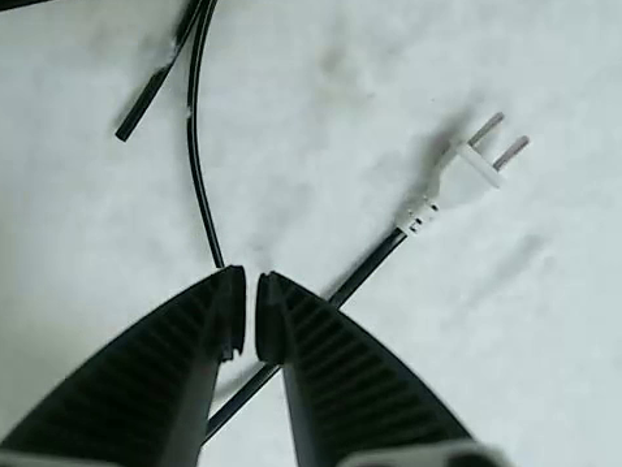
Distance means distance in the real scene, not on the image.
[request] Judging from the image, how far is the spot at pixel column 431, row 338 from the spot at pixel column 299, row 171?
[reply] 0.085 meters
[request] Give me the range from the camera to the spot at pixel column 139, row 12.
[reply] 0.188 meters
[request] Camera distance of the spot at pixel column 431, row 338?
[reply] 0.234 meters
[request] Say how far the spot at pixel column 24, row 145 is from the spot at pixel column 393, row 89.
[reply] 0.128 meters
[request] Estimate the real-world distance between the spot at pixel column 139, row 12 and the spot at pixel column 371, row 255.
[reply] 0.117 meters
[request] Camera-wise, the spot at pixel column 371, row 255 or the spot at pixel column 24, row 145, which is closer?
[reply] the spot at pixel column 24, row 145
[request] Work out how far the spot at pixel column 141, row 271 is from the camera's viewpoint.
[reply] 0.209 meters
